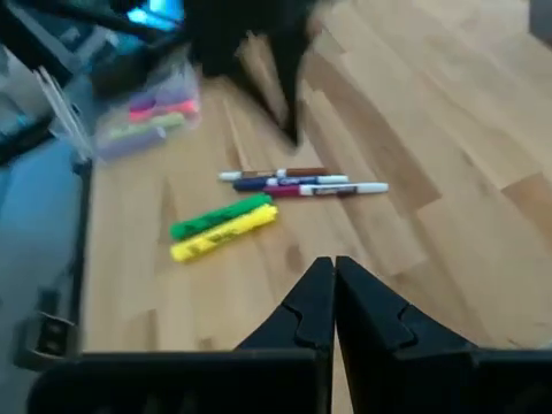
**Question:** Work out how far pixel 346,183 is from the camera's viewpoint. (in m) Number only.
**Answer:** 0.380

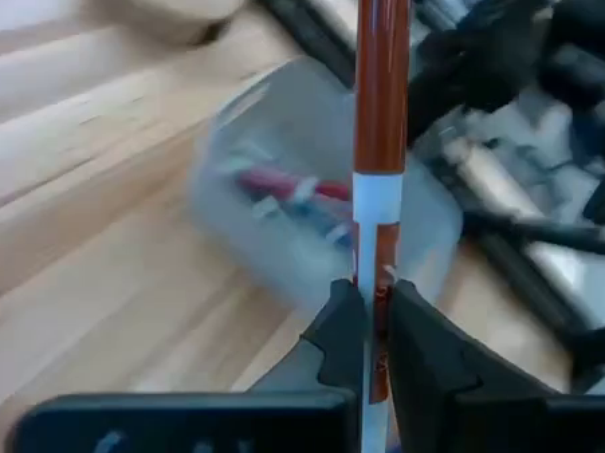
**Question:** Work out how far pixel 192,267 is from the camera's viewpoint. (in m) Number only.
**Answer:** 0.316

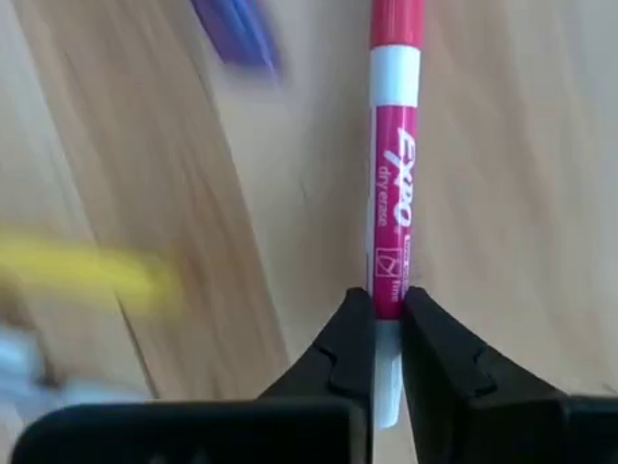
**Question:** Work out how far pixel 142,217 is from the camera's viewpoint. (in m) Number only.
**Answer:** 0.123

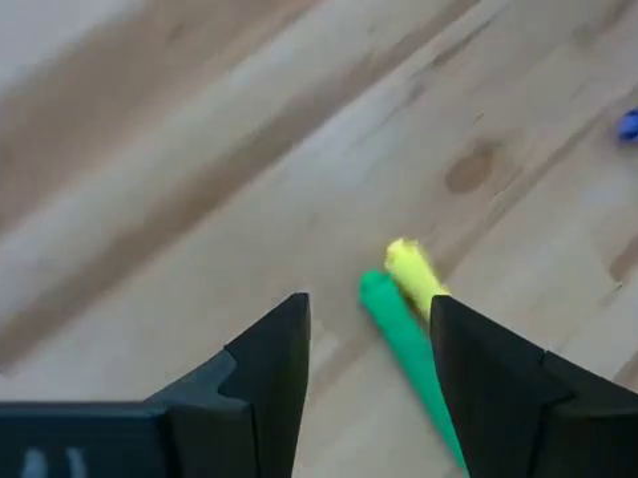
**Question:** Work out how far pixel 495,295 is from the camera's viewpoint. (in m) Number only.
**Answer:** 0.229

